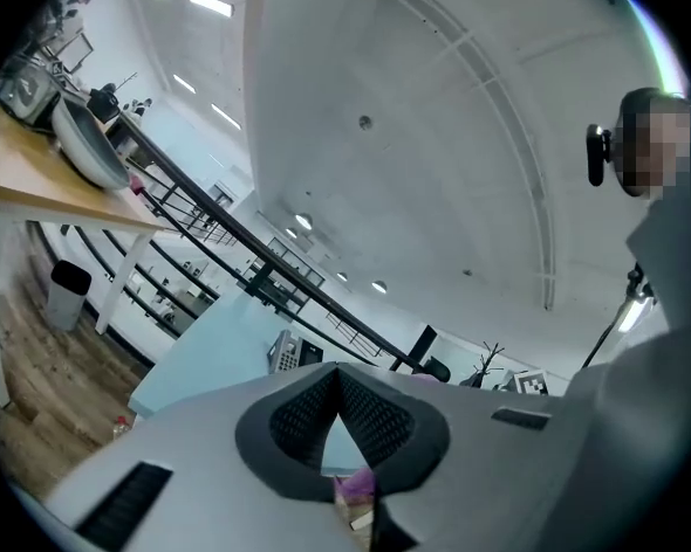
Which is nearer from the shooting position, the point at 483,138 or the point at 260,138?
the point at 483,138

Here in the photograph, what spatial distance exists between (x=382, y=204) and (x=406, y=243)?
40.49 inches

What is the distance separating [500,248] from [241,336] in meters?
3.467

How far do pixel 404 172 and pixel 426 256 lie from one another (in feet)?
5.939

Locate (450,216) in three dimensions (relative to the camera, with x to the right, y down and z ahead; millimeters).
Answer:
(1764, -985, 2646)

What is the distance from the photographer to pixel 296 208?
5.523 metres

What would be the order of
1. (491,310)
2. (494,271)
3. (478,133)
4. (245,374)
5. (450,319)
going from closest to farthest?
(245,374), (478,133), (494,271), (491,310), (450,319)

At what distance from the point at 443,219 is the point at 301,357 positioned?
3.170m

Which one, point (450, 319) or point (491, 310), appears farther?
point (450, 319)

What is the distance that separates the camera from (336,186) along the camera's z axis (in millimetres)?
3777

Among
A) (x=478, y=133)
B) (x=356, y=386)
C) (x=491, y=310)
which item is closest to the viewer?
(x=356, y=386)

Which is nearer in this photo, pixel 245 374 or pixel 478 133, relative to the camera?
pixel 245 374

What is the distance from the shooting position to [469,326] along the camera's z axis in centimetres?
411.8

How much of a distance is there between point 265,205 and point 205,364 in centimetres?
676.4

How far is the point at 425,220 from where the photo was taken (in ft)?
9.906

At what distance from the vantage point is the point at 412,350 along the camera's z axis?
535.1 centimetres

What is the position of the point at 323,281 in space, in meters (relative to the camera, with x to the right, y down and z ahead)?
(-1.014, 0.251, 8.223)

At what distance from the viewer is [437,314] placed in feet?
15.251

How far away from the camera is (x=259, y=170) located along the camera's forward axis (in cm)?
331.1

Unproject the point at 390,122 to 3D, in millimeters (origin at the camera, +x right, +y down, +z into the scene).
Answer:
(679, -2270, 2068)

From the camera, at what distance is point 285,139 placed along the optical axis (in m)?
2.626

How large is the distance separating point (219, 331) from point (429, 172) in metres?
3.075

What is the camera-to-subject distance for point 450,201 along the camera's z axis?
246.7 cm
